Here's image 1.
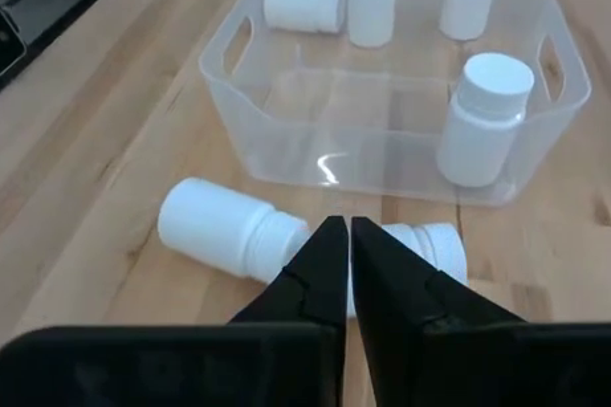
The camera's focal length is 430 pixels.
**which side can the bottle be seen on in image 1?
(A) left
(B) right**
(B)

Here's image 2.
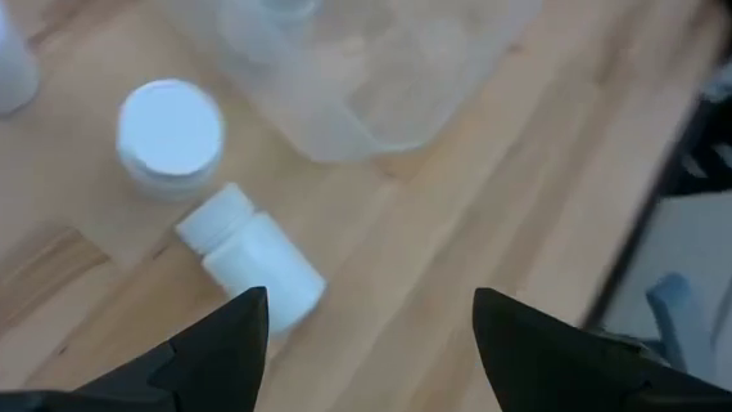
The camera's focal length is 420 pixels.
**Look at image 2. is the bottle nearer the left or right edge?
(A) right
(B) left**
(B)

